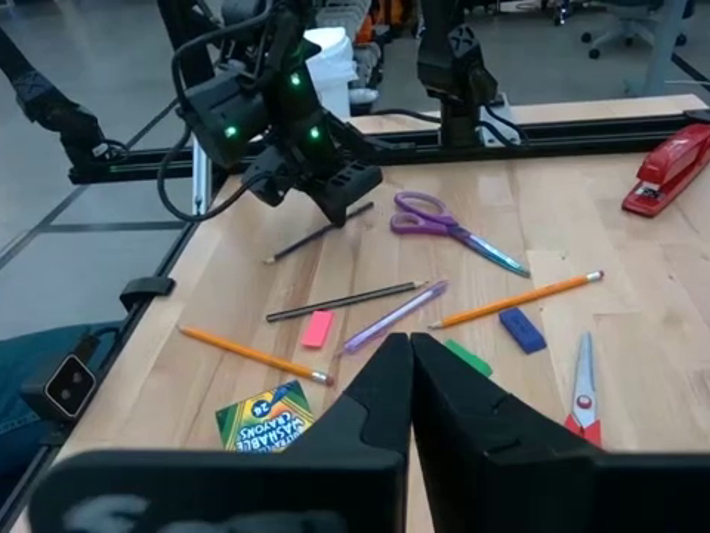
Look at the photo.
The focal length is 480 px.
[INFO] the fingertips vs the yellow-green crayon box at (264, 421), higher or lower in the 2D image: Higher
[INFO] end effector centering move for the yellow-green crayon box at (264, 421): 9 centimeters left, 19 centimeters down
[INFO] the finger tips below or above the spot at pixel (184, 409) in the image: Above
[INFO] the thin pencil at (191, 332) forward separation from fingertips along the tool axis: 34 centimeters
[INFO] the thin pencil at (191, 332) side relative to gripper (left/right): Left
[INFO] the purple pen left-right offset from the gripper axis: 7 centimeters right
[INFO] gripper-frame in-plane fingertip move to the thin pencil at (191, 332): 18 centimeters left, 18 centimeters down
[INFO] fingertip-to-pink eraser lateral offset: 5 centimeters left
